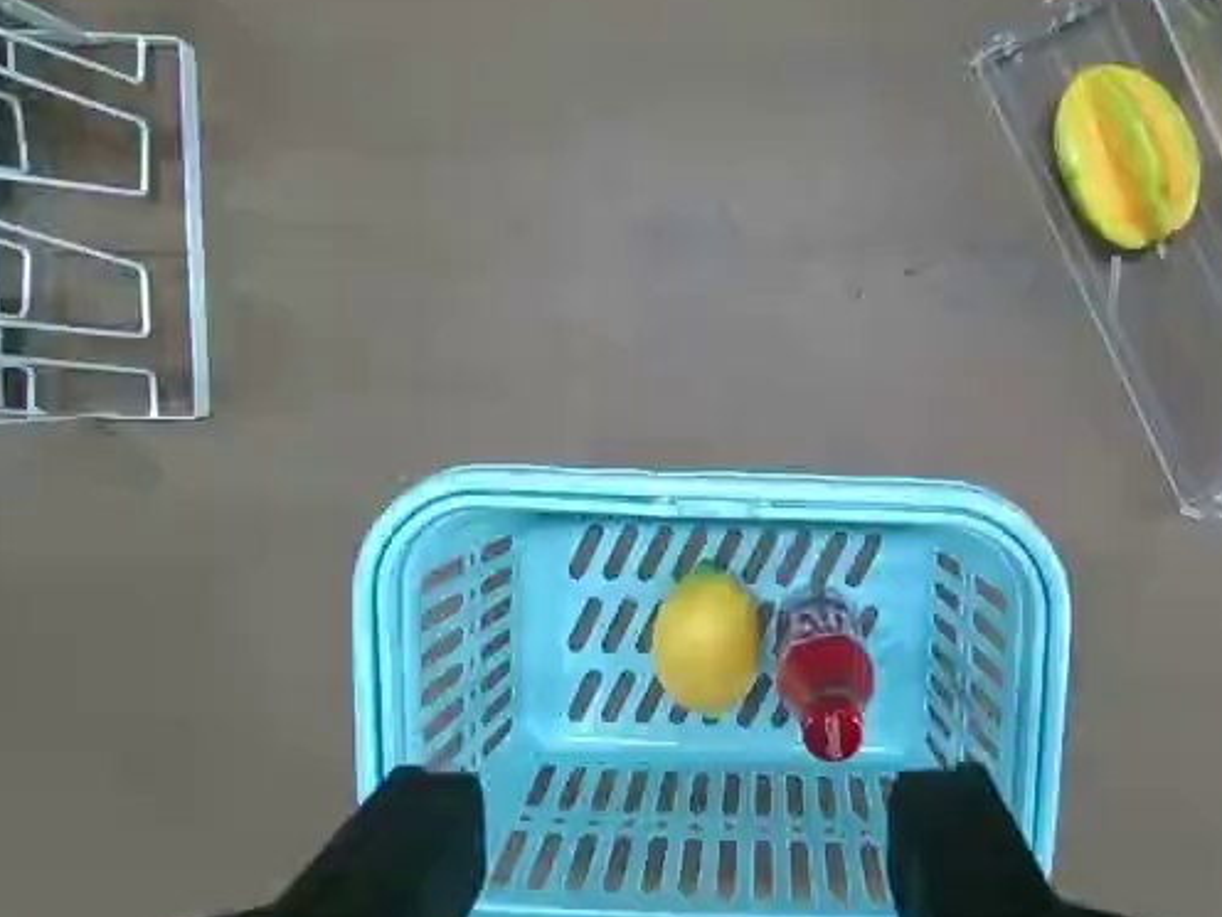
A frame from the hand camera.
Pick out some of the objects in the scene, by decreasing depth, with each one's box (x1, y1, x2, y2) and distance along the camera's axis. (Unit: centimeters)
yellow fruit: [653, 567, 759, 715]; 55.2 cm
yellow fruit: [1054, 64, 1202, 249]; 51.4 cm
red soda bottle: [776, 587, 875, 762]; 46.8 cm

